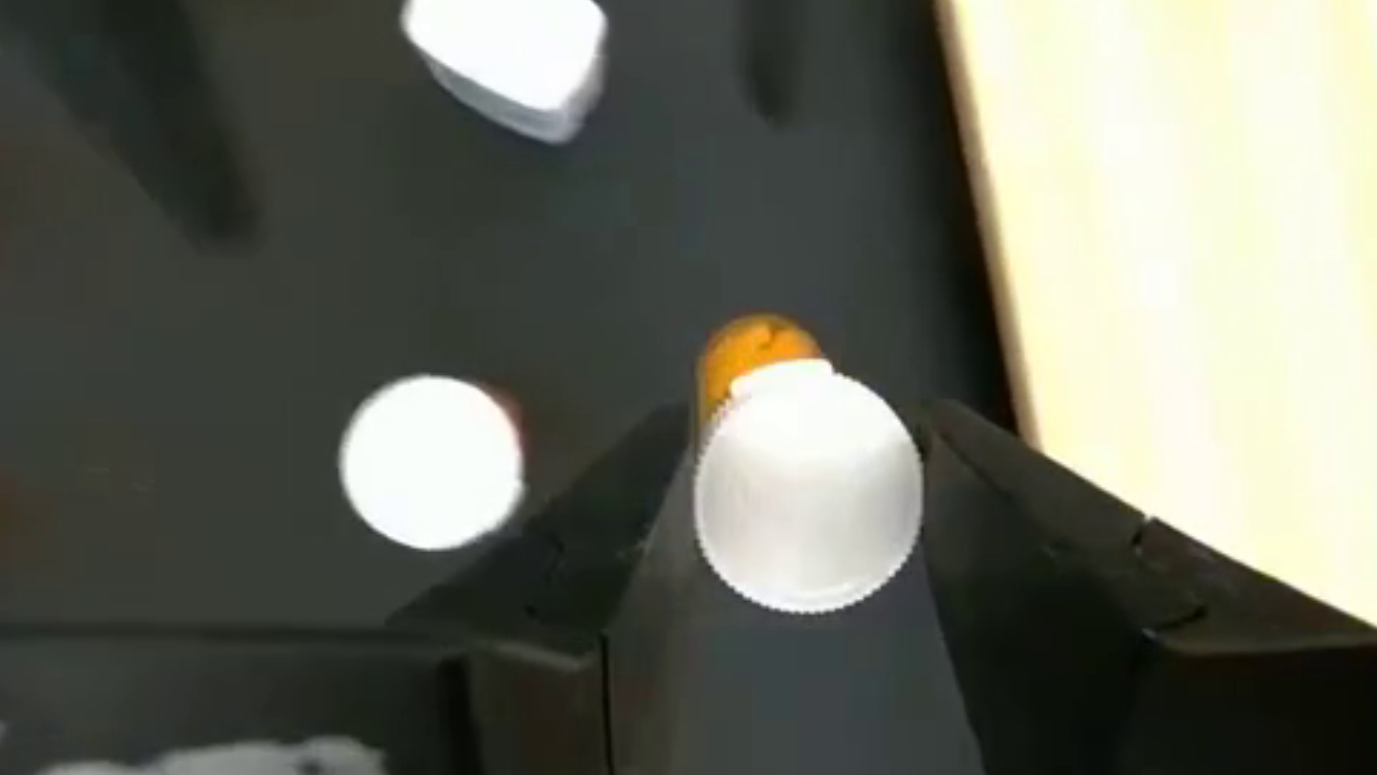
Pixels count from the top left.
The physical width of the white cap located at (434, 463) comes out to 2 in.
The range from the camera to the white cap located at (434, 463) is 10 in.
